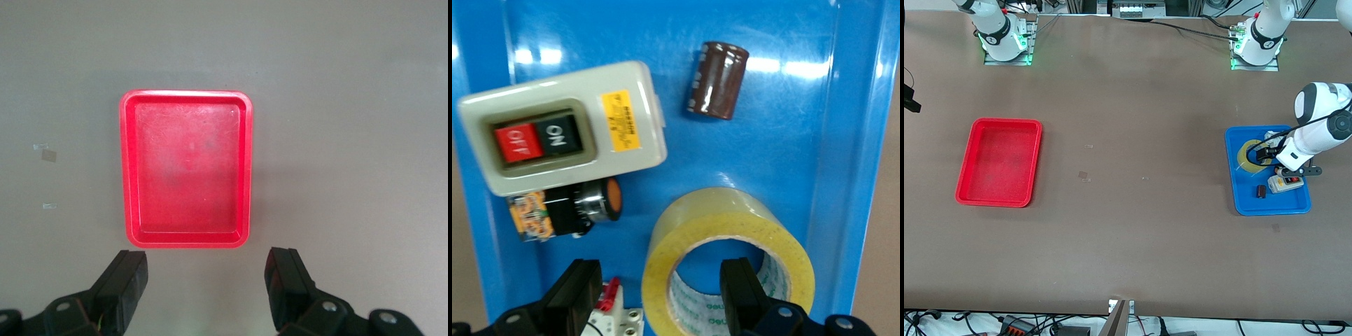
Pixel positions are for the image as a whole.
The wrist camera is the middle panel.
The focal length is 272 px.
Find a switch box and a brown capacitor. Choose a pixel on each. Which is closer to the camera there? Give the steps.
Switch box: at (564, 134), depth ≈ 13.8 cm
Brown capacitor: at (717, 80), depth ≈ 16.1 cm
Comparison: 13.8 < 16.1
Closer: switch box
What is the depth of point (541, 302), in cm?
10.8
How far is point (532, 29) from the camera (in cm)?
17.4
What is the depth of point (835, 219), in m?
0.190
